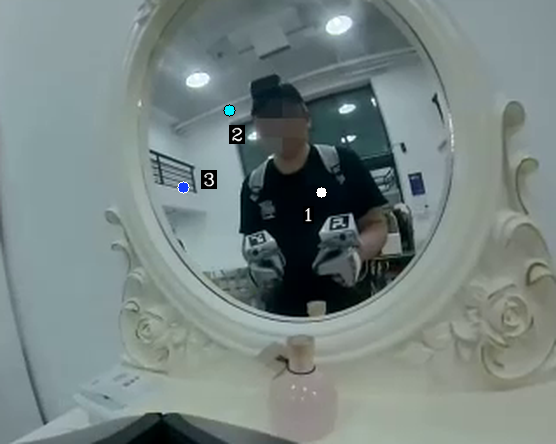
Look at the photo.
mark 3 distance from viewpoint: 41.8 cm
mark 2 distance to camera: 41.0 cm
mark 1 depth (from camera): 37.9 cm
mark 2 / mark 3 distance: 13.9 cm
